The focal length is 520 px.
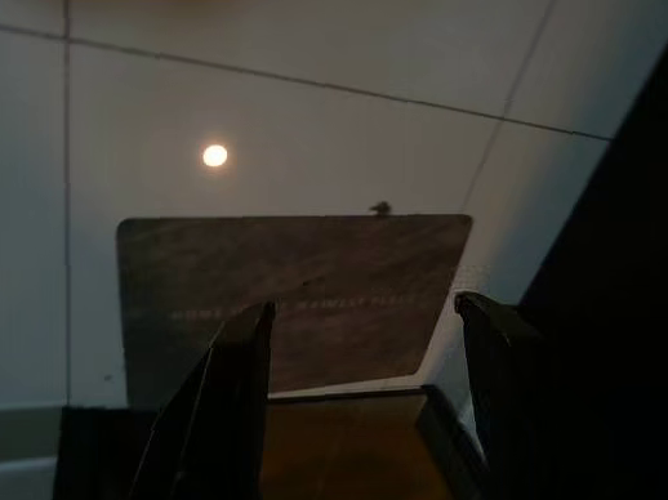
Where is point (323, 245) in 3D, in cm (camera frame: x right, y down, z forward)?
(-1.6, -0.7, 75.1)

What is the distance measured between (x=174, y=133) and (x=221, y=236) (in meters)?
0.15

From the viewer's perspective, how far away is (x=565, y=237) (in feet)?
2.94

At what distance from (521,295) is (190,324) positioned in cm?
58.8

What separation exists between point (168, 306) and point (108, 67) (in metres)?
0.33

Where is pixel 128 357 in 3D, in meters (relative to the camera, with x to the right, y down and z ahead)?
(-0.297, 0.155, 0.754)

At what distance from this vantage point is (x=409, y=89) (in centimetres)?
66.0

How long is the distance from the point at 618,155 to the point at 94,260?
0.79 m

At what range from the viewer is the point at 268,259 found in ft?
2.40

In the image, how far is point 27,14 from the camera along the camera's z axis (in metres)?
0.48

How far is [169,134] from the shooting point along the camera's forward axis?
0.59 meters

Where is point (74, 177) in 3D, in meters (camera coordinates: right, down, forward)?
(-0.293, -0.082, 0.583)

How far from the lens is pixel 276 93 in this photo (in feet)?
1.97

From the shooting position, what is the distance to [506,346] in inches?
3.40

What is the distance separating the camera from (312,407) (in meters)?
0.93

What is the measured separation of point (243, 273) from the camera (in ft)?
2.39

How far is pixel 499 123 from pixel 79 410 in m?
0.76

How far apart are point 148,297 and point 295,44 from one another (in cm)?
38.0
